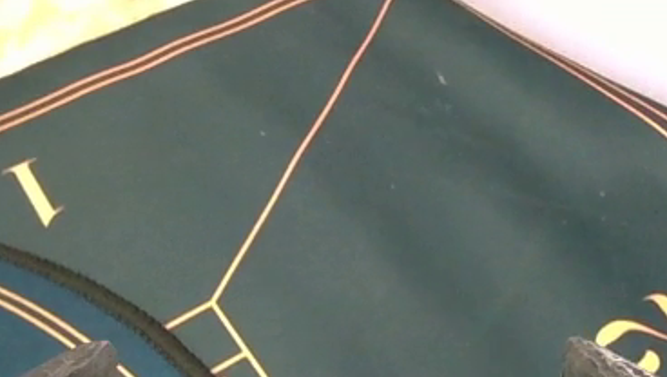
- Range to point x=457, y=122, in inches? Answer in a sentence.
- Point x=457, y=122 lies at roughly 14.7 in from the camera.
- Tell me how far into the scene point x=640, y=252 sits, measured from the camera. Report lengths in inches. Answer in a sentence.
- Point x=640, y=252 lies at roughly 12.5 in from the camera.
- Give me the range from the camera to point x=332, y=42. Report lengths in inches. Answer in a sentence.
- The distance from the camera to point x=332, y=42 comes out to 16.3 in.
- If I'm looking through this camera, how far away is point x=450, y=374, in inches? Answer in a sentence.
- From where the picture was taken, point x=450, y=374 is about 11.2 in away.
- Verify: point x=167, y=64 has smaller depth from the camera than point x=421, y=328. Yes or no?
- no
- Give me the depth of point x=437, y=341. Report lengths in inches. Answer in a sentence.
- Point x=437, y=341 lies at roughly 11.6 in from the camera.
